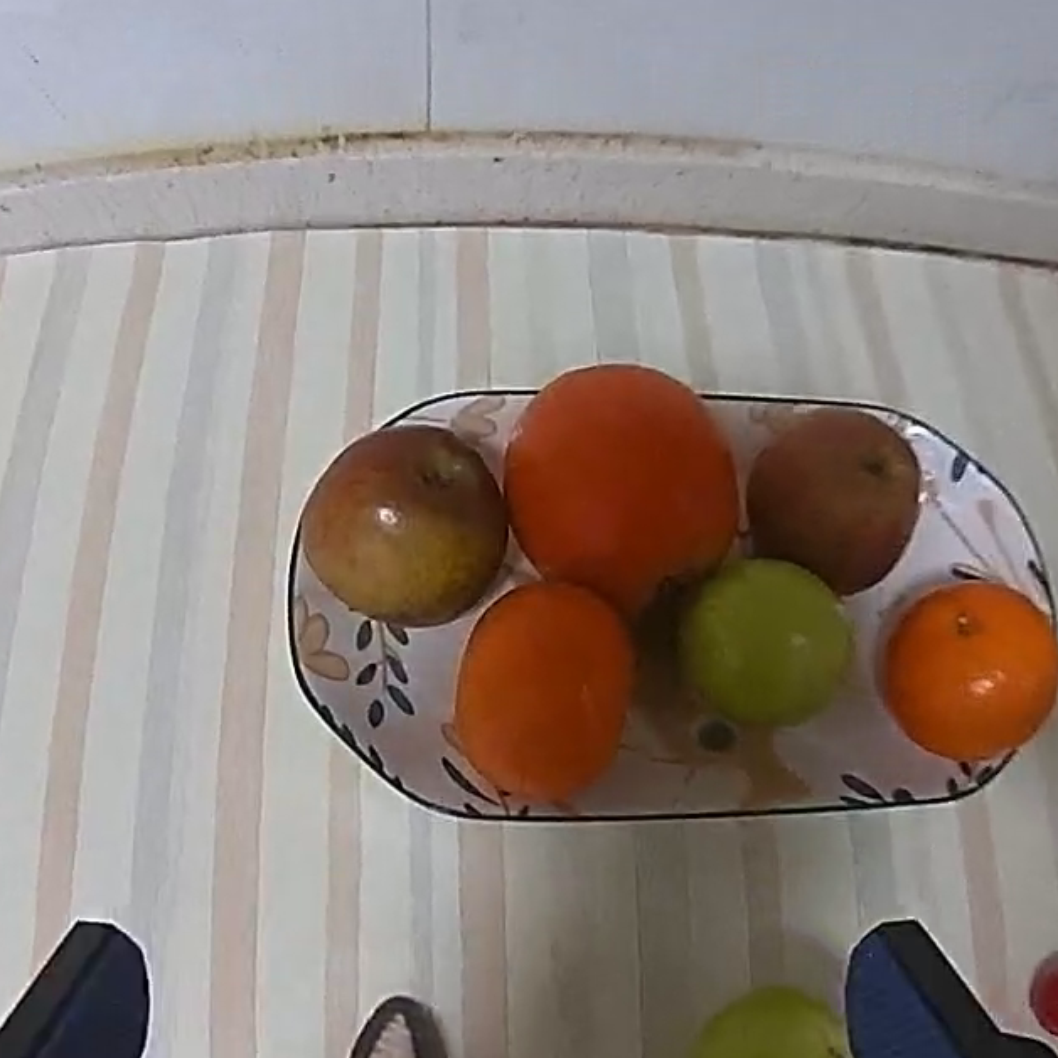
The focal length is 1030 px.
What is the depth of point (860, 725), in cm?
34.5
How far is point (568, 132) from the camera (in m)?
0.40
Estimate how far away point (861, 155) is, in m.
0.41
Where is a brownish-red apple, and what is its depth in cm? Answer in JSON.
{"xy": [403, 526], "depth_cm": 30.6}
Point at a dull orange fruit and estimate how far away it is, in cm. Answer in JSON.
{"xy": [545, 678], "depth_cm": 28.9}
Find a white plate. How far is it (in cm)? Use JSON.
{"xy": [376, 684], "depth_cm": 34.1}
